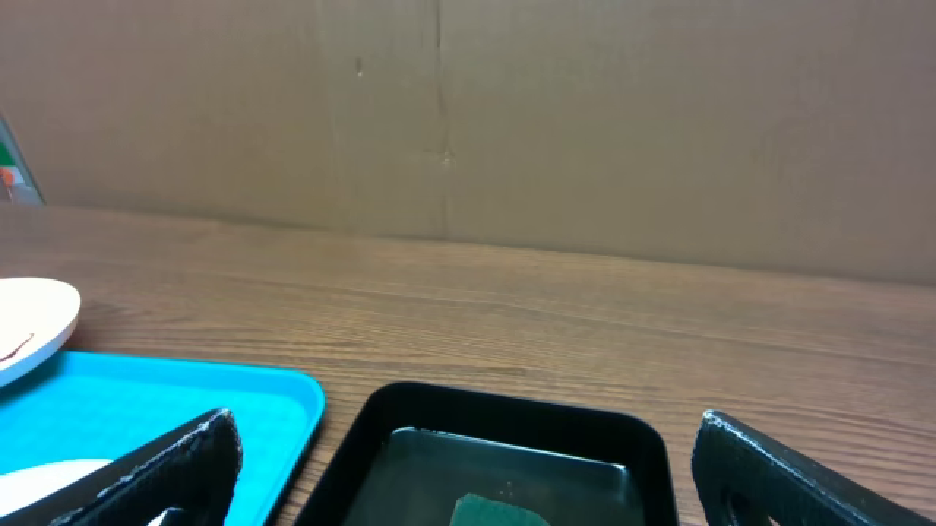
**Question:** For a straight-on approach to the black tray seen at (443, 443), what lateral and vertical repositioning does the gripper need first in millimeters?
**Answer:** Left 15 mm and down 183 mm

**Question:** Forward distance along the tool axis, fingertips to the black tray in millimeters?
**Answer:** 177 mm

